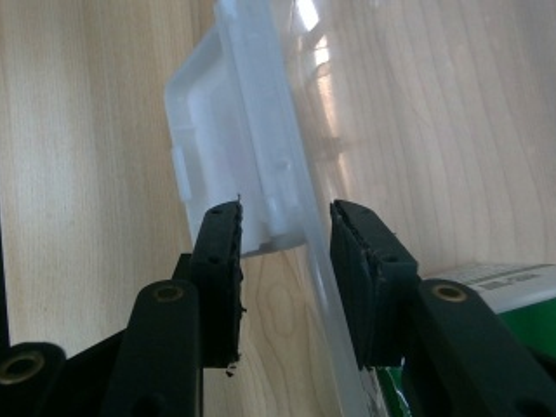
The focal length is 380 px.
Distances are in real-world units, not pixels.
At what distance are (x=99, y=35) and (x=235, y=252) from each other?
170 millimetres

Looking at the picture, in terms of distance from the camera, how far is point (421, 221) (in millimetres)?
185

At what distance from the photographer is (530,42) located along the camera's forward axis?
20.0 cm

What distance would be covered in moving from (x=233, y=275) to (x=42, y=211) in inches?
5.82

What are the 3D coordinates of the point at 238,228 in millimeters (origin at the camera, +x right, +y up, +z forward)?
(-10, -5, 95)

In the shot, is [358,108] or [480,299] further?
[358,108]

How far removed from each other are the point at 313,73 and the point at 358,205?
0.367ft

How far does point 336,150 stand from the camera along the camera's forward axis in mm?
188

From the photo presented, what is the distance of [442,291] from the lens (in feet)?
0.238

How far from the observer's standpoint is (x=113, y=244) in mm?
179

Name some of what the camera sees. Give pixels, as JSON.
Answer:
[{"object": "white latch", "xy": [223, 138]}]

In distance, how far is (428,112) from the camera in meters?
0.193

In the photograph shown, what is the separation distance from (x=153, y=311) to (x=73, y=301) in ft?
0.449

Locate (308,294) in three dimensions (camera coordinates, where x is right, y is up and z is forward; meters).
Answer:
(0.014, -0.041, 0.180)

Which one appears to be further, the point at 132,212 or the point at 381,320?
the point at 132,212

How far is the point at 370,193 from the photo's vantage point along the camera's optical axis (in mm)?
186

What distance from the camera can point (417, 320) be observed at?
0.228ft

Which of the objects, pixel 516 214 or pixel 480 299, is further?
pixel 516 214
